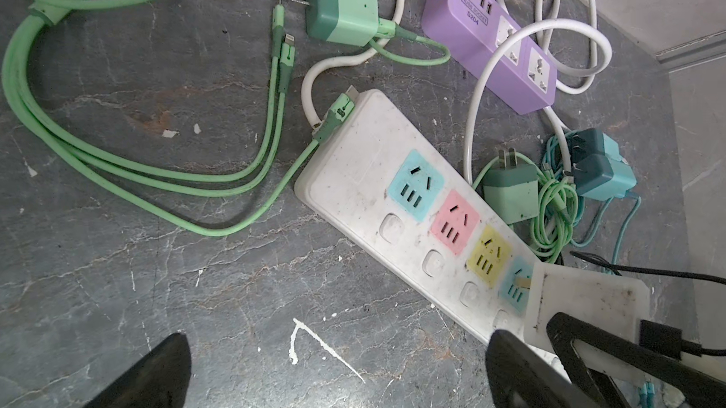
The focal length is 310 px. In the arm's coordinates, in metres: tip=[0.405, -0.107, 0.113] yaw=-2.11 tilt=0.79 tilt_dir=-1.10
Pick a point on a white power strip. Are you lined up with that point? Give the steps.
White power strip: pixel (381, 184)
Going straight down, the gripper lands at: (257, 300)
Error right in the image: about 0.064 m
Error up in the image: about 0.064 m
Image right, in the arm's axes = (cos(yaw), sin(yaw)) = (cos(-2.11), sin(-2.11)) = (-0.513, -0.858)
Image up, in the arm's axes = (-sin(yaw), cos(yaw)) = (0.858, -0.513)
Move = error right * image right + error up * image up = 0.064 * (-0.513, -0.858) + 0.064 * (0.858, -0.513) = (0.022, -0.088) m
Goal = tip + move = (0.405, -0.107) + (0.022, -0.088) = (0.427, -0.195) m
Distance to move = sqrt(0.022^2 + (-0.088)^2) = 0.091 m
Lined up (within 0.02 m)? 0.091 >= 0.02, so no
